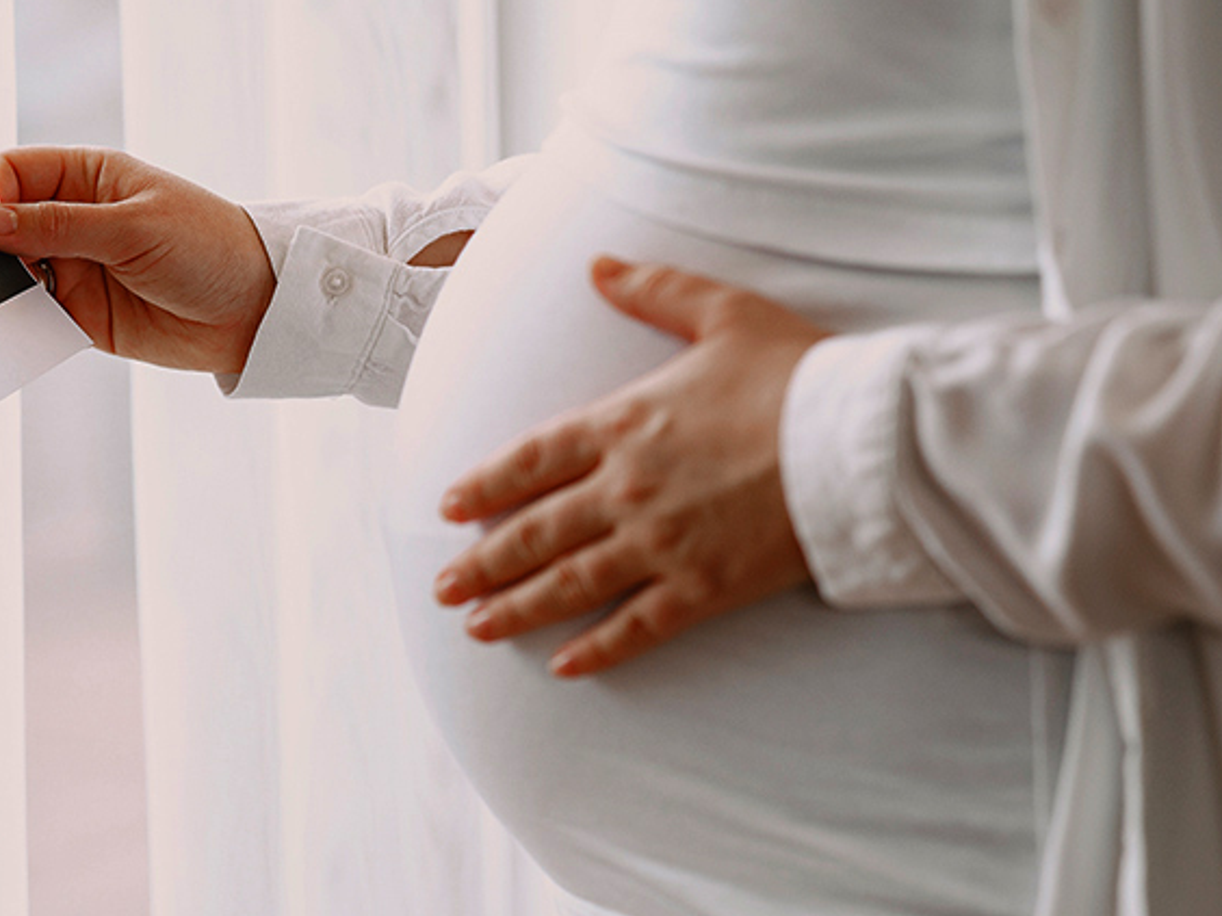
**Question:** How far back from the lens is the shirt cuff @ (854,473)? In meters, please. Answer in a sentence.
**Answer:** Looking through the camera, the shirt cuff @ (854,473) is about 0.648 m away.

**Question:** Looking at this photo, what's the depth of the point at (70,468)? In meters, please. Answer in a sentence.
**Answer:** From the lens, the point at (70,468) is about 1.304 m away.

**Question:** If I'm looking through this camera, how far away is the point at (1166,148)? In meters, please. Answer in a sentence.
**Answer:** From the look of it, the point at (1166,148) is 0.671 m from the camera.

